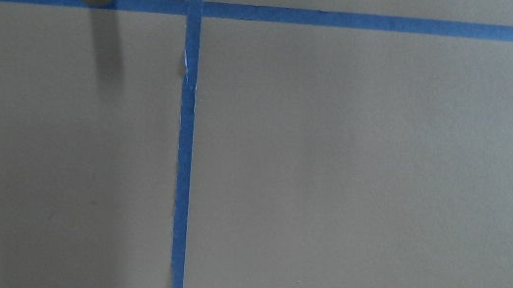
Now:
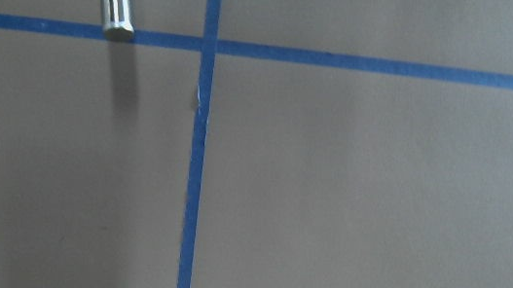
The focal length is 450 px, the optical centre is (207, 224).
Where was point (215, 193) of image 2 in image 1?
[207, 162]
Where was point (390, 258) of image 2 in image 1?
[390, 223]
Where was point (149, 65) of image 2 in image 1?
[133, 31]
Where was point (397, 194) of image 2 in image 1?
[396, 156]
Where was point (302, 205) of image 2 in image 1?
[297, 172]
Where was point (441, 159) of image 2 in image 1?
[441, 118]
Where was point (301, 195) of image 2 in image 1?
[296, 161]
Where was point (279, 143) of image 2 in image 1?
[272, 108]
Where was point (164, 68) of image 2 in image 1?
[148, 34]
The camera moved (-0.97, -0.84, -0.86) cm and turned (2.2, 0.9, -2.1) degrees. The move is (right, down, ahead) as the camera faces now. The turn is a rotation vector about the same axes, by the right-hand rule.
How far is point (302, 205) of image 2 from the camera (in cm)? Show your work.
In image 1: (297, 172)
Lens distortion: small
With the camera's turn undone = (297, 172) rotated by (-2.2, -0.9, 2.1) degrees = (291, 193)
Shift in y = 193 − 205 = -12 px
Pixels from centre = 193 − 224 = -31 px
Depth = (focal length × move down − pixels from centre × move ahead) / shift = (450 × (-0.84) − (-31) × (-0.86)) / (-12) = (-378 − 26.66) / (-12) = -404.66 / (-12) = 33.7 cm
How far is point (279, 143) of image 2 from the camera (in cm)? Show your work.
In image 1: (272, 108)
Lens distortion: small
With the camera's turn undone = (272, 108) rotated by (-2.2, -0.9, 2.1) degrees = (268, 129)
Shift in y = 129 − 143 = -14 px
Pixels from centre = 129 − 224 = -95 px
Depth = (focal length × move down − pixels from centre × move ahead) / shift = (450 × (-0.84) − (-95) × (-0.86)) / (-14) = (-378 − 81.7) / (-14) = -459.7 / (-14) = 32.8 cm
